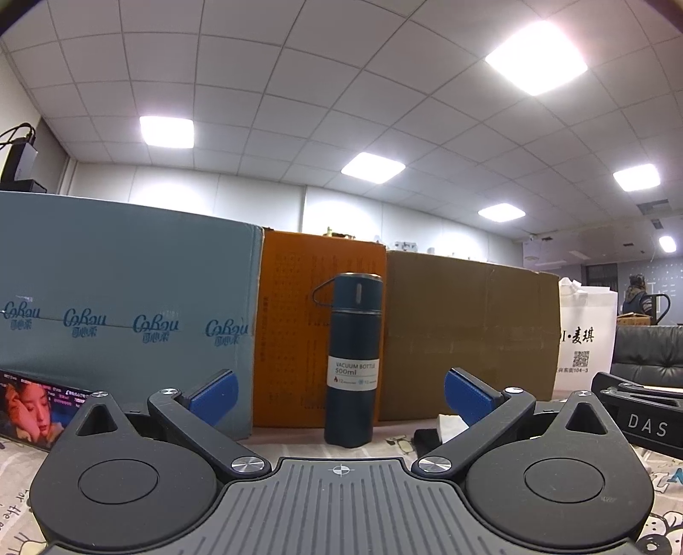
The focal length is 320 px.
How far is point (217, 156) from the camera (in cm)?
320.6
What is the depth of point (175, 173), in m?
3.342
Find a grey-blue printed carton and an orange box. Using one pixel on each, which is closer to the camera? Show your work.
Grey-blue printed carton: pixel (128, 308), depth ≈ 29.4 cm
Orange box: pixel (295, 333), depth ≈ 44.4 cm
Compare the depths: 29.4 < 44.4
Answer: grey-blue printed carton
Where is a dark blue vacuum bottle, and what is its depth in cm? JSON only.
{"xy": [351, 363], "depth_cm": 38.8}
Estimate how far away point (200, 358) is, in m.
0.341
